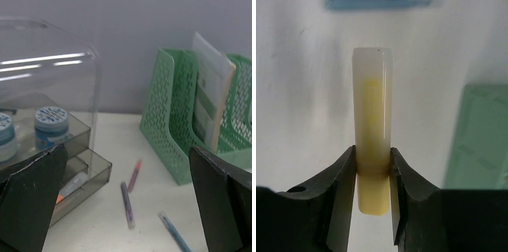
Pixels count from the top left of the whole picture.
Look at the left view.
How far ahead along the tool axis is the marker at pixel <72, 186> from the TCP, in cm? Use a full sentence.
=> The remaining forward travel before the fingers are even with the marker at pixel <72, 186> is 10 cm.
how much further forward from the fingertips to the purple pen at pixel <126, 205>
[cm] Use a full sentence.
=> The along-axis distance from the fingertips to the purple pen at pixel <126, 205> works out to 10 cm.
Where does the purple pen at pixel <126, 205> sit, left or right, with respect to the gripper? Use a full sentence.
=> To line up with the purple pen at pixel <126, 205>, the gripper must shift left.
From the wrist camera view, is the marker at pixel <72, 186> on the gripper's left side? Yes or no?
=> Yes
